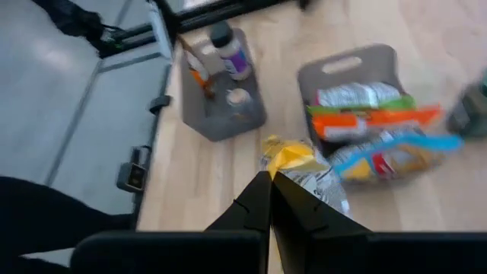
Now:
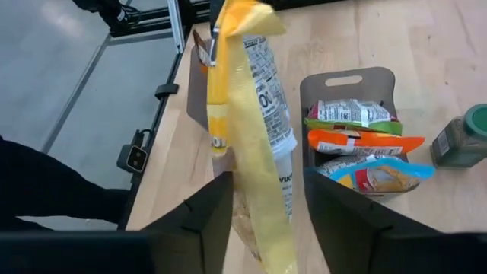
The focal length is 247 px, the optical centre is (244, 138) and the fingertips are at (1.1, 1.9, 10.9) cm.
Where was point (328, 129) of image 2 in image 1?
[334, 113]
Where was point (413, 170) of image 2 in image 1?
[437, 144]
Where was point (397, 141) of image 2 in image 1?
[412, 114]
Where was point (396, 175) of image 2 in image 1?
[417, 152]
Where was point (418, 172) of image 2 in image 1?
[442, 145]
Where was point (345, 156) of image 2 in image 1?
[356, 141]
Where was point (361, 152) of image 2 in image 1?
[374, 133]
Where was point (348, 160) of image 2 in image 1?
[361, 144]
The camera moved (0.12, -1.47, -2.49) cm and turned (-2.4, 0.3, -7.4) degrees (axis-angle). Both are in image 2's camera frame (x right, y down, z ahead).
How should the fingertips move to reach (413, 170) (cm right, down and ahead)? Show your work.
Match in image 1: (437, 144)
Lens distortion: small
Corrected for the turn = (437, 144) rotated by (2.4, -0.3, 7.4) degrees = (433, 158)
Parallax in x = 433 - 413 = 20 px
Pixels from centre = 433 - 244 = 189 px
Depth = (focal length × move right - pixels from centre × move ahead) / parallax = (247 × 0.12 - 189 × (-2.49)) / 20 = (29.64 - (-470.61)) / 20 = 500.25 / 20 = 25.0 cm
Right of the camera ≈ 17.3 cm
Down from the camera ≈ 3.3 cm
From the fingertips = (right, down, depth) - fingertips = (17.3, 3.3, 25.0) - (1.1, 1.9, 10.9) = (16.2, 1.4, 14.1) cm
Between the fingers? no
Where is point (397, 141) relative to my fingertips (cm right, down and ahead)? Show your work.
Match in image 1: (412, 114)
Lens distortion: small
Corrected for the turn = (412, 114) rotated by (2.4, -0.3, 7.4) degrees = (413, 125)
Parallax in x = 413 - 397 = 16 px
Pixels from centre = 413 - 244 = 169 px
Depth = (focal length × move right - pixels from centre × move ahead) / parallax = (247 × 0.12 - 169 × (-2.49)) / 16 = (29.64 - (-420.81)) / 16 = 450.45 / 16 = 28.2 cm
Right of the camera = (x - centre x) × depth / focal length = (397 - 244) × 28.2 / 247 = 17.5 cm
Down from the camera = (y - centre y) × depth / focal length = (141 - 138) × 28.2 / 247 = 0.3 cm
From the fingertips = (right, down, depth) - fingertips = (17.5, 0.3, 28.2) - (1.1, 1.9, 10.9) = (16.4, -1.6, 17.3) cm
Between the fingers? no
